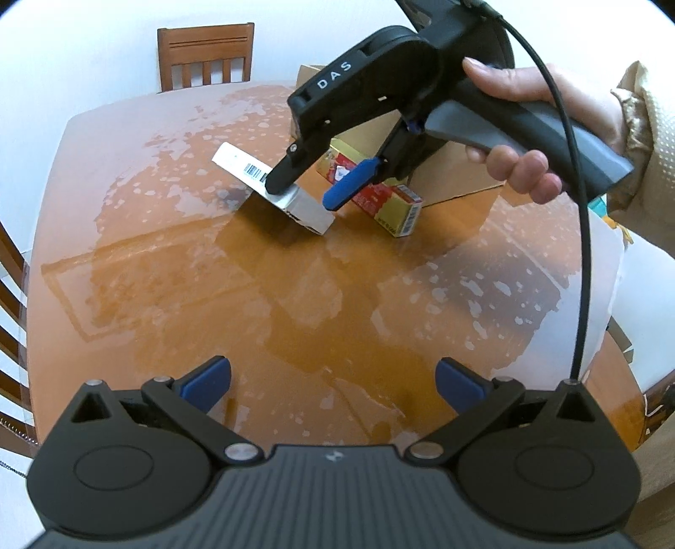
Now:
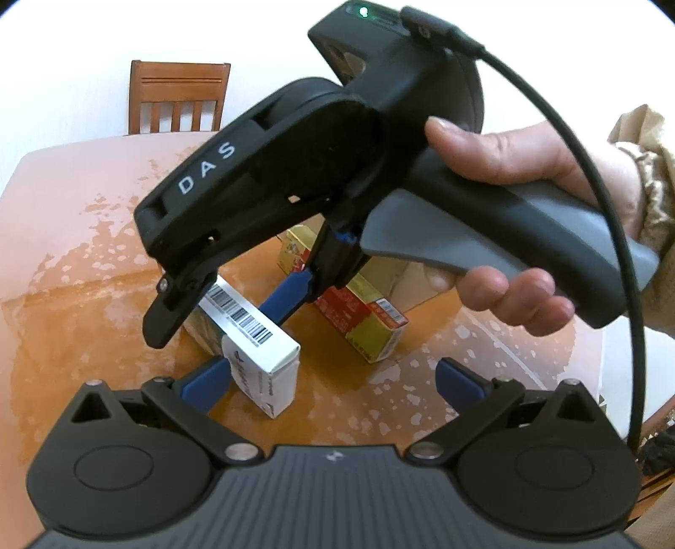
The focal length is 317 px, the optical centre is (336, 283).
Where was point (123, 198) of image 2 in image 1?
[178, 134]
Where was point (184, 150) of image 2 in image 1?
[225, 96]
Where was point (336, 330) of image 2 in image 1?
[366, 214]
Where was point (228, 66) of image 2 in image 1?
[252, 25]
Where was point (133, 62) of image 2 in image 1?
[159, 30]
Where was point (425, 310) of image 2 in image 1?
[443, 207]
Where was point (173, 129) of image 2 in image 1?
[205, 83]
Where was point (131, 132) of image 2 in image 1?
[164, 89]
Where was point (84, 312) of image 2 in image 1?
[158, 209]
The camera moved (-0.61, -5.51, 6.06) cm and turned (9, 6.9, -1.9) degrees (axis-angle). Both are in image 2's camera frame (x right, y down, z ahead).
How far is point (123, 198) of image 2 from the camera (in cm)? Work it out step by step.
Same point in image 1: (178, 134)
Lens distortion: too large to triangulate
Depth ≈ 29.7 cm
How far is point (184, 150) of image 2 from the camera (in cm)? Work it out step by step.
Same point in image 1: (225, 96)
Lens distortion: too large to triangulate
Depth ≈ 45.5 cm
